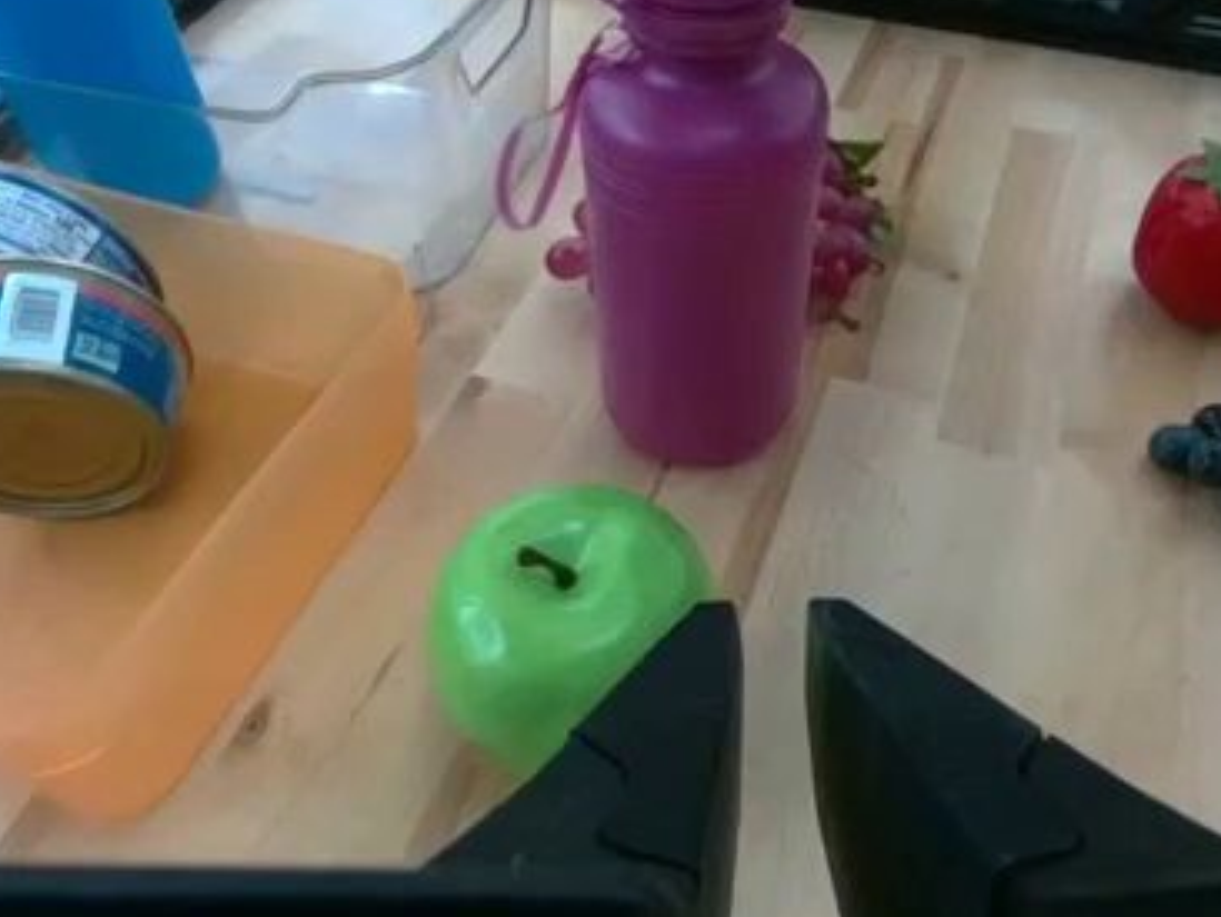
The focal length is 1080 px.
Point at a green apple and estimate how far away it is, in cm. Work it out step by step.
Location: (578, 568)
Endpoints: (447, 709), (650, 502)
Size in the image = √((650 - 447)² + (709 - 502)²) = 290 px
Real size ≈ 7.5 cm
Distance from the camera = focal length · real size / size in the image = 1080 · 7.5 / 290 = 27.9 cm
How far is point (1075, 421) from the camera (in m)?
0.405
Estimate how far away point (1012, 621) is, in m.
0.346
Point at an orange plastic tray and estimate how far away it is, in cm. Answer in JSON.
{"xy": [51, 645], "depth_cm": 34.0}
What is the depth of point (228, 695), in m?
0.323
